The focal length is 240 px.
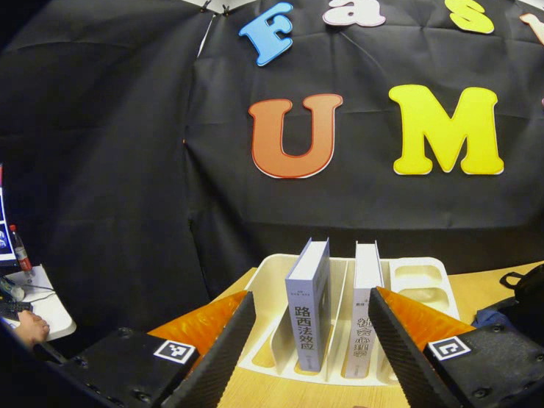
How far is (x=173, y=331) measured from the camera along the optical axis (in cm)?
9.0

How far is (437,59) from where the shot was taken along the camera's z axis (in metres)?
0.43

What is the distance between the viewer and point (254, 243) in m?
0.78

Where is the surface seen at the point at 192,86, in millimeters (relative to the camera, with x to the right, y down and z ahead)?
(-350, -532, 809)

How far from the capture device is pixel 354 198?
2.031ft

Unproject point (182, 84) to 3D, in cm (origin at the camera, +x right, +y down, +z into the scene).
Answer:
(-39.0, -53.4, 78.3)

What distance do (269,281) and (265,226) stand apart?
1.014 feet

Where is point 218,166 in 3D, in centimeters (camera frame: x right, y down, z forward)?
(-18.7, -14.3, 78.2)

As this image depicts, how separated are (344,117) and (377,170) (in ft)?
0.65

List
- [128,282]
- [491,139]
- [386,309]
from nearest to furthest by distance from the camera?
[386,309] < [491,139] < [128,282]

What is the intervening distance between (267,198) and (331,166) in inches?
9.02

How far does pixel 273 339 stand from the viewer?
0.28 metres

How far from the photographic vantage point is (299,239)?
2.315 ft

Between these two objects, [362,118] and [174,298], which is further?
[174,298]

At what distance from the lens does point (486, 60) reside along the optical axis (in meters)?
0.34

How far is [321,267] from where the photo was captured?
0.30m

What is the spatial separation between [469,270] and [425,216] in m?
0.28

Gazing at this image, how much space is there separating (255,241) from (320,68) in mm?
676

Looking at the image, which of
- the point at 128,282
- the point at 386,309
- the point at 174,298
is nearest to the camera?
the point at 386,309

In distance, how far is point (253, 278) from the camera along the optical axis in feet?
1.34

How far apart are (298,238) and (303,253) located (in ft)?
1.25

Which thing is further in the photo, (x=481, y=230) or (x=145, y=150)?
(x=145, y=150)
